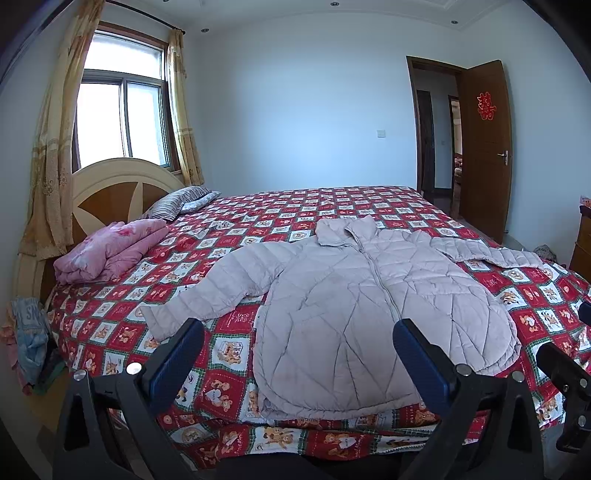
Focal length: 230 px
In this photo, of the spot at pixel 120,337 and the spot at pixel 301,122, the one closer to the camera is the spot at pixel 120,337.
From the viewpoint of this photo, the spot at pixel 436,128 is 3.29 metres away.
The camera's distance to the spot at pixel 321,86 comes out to 2.02 metres.
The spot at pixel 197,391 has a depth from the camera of 0.32 metres.
